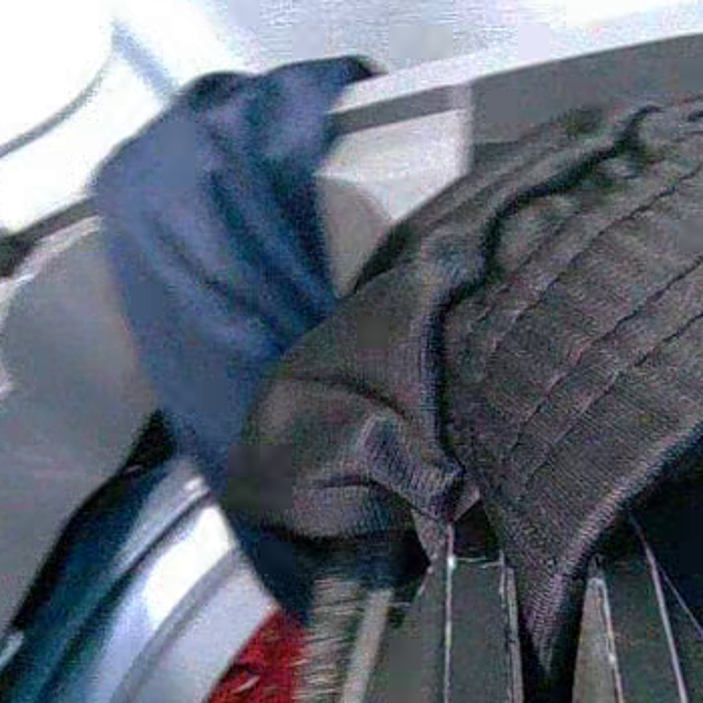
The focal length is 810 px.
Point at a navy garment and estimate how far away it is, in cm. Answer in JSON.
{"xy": [208, 206], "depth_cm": 25.7}
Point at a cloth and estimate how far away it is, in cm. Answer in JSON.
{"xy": [615, 303], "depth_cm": 9.5}
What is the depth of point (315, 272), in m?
0.26
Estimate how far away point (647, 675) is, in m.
0.07
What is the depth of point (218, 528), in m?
0.41
